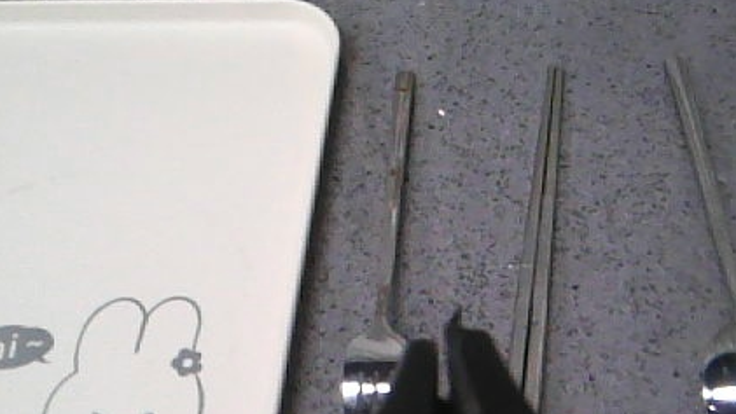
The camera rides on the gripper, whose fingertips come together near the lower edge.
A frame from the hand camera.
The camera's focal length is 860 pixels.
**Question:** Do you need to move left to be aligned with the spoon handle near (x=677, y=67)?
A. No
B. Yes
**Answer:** A. No

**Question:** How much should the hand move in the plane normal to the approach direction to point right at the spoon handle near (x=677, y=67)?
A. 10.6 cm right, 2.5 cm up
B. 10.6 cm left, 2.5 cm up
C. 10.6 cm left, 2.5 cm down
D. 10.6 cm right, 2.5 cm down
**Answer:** D. 10.6 cm right, 2.5 cm down

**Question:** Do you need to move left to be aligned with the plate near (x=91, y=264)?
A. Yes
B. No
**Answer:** A. Yes

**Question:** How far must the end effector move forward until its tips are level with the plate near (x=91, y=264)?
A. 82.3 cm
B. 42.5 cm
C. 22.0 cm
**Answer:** C. 22.0 cm

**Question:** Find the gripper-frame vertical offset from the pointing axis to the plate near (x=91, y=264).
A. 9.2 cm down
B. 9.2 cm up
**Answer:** A. 9.2 cm down

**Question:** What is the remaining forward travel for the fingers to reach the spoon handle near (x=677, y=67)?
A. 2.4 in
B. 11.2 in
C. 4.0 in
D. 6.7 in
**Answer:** B. 11.2 in

